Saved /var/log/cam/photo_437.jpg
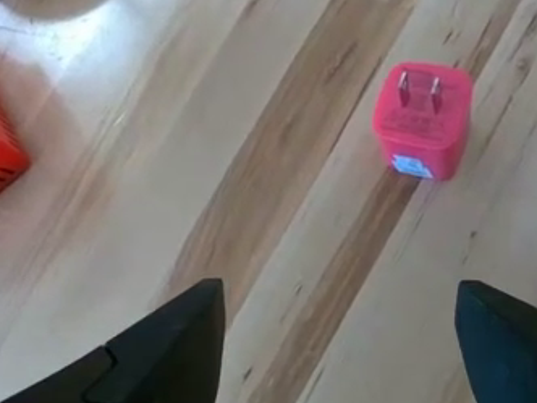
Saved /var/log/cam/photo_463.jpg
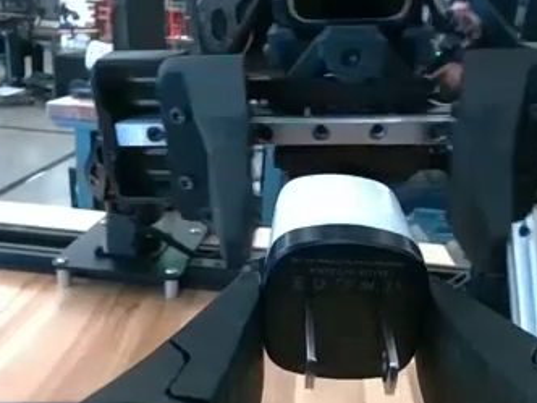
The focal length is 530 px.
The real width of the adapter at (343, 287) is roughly 30 mm.
